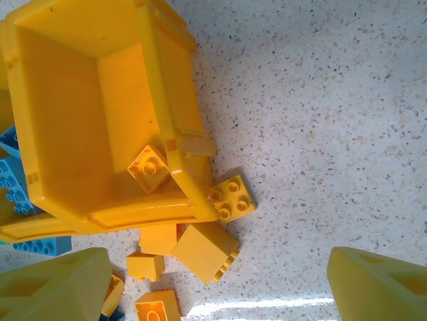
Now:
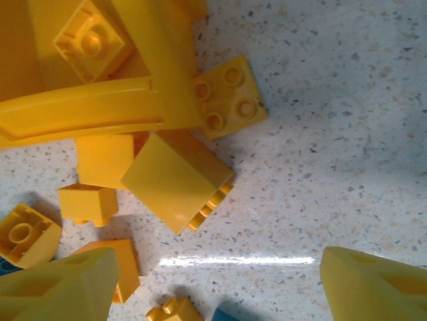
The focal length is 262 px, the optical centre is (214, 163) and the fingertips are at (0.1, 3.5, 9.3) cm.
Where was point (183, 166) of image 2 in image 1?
[208, 243]
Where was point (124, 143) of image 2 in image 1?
[170, 228]
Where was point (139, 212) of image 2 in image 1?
[179, 270]
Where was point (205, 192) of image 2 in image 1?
[222, 257]
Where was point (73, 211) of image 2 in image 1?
[135, 271]
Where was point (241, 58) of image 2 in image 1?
[238, 176]
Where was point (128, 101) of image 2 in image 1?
[175, 209]
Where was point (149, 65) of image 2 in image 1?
[187, 195]
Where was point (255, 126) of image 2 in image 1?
[250, 213]
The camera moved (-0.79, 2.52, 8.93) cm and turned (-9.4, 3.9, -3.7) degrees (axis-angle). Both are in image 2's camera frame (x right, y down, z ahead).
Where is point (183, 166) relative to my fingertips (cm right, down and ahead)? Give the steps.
In image 1: (208, 243)
Lens distortion: small
With the camera's turn undone = (208, 243) rotated by (9.4, -3.9, 3.7) degrees = (187, 197)
Parallax in y = 197 - 166 = 31 px
Pixels from centre = 197 - 163 = 34 px
Depth = (focal length × move down - pixels from centre × move ahead) / parallax = (262 × 2.52 - 34 × 8.93) / 31 = (660.24 - 303.62) / 31 = 356.62 / 31 = 11.5 cm
Right of the camera = (x - centre x) × depth / focal length = (183 - 214) × 11.5 / 262 = -1.4 cm
Down from the camera = (y - centre y) × depth / focal length = (166 - 163) × 11.5 / 262 = 0.1 cm
From the fingertips = (right, down, depth) - fingertips = (-1.4, 0.1, 11.5) - (0.1, 3.5, 9.3) = (-1.5, -3.4, 2.2) cm
Between the fingers? no
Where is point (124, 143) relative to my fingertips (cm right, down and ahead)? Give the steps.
In image 1: (170, 228)
Lens distortion: small
With the camera's turn undone = (170, 228) rotated by (9.4, -3.9, 3.7) degrees = (150, 181)
Parallax in y = 181 - 143 = 38 px
Pixels from centre = 181 - 163 = 18 px
Depth = (focal length × move down - pixels from centre × move ahead) / parallax = (262 × 2.52 - 18 × 8.93) / 38 = (660.24 - 160.74) / 38 = 499.5 / 38 = 13.1 cm
Right of the camera = (x - centre x) × depth / focal length = (124 - 214) × 13.1 / 262 = -4.5 cm
Down from the camera = (y - centre y) × depth / focal length = (143 - 163) × 13.1 / 262 = -1.0 cm
From the fingertips = (right, down, depth) - fingertips = (-4.5, -1.0, 13.1) - (0.1, 3.5, 9.3) = (-4.6, -4.5, 3.8) cm
Between the fingers? no
